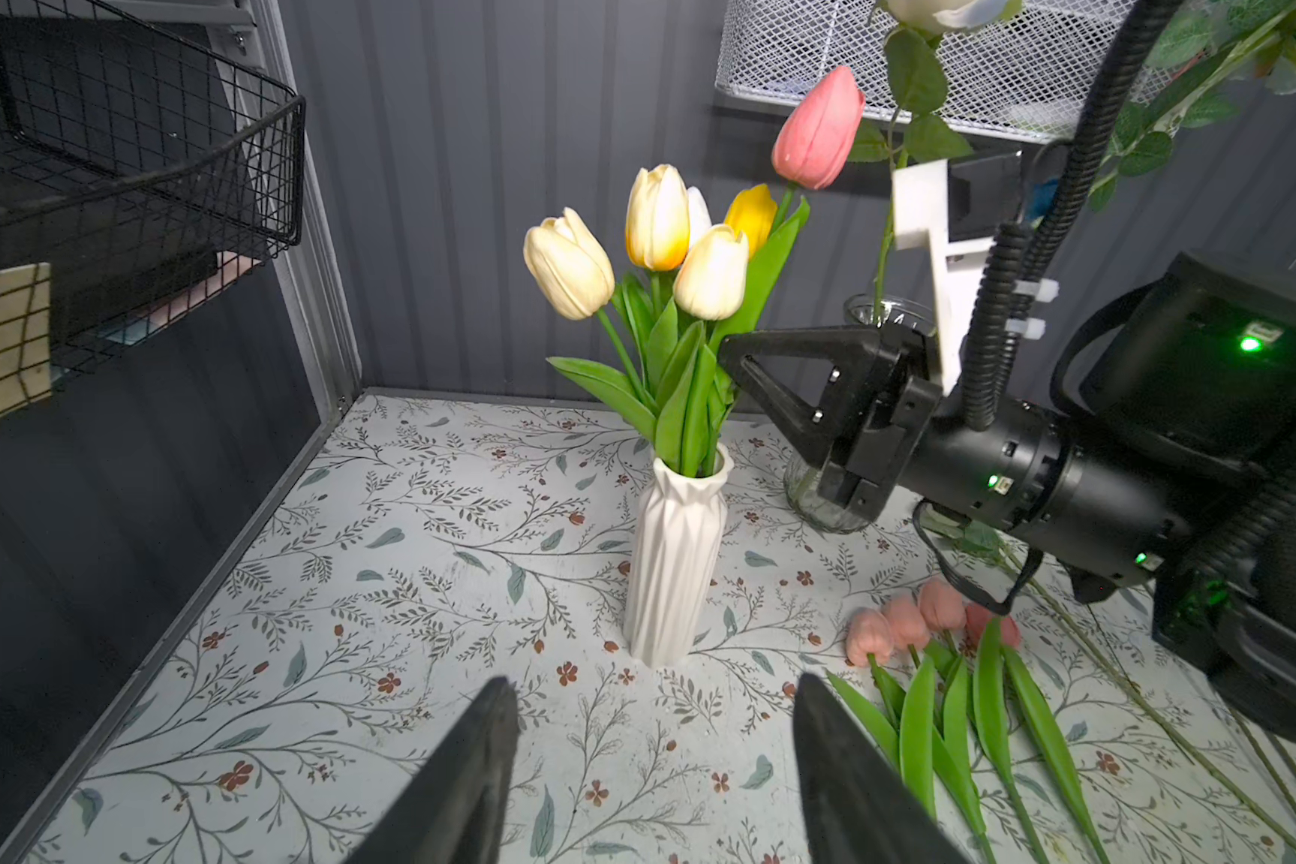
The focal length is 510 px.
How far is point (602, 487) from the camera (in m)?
0.55
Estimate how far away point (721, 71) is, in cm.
45.7
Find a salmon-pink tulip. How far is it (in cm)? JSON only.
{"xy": [817, 133], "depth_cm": 22.0}
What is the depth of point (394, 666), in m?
0.38
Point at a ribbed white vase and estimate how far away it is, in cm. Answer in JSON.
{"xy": [682, 505], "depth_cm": 31.3}
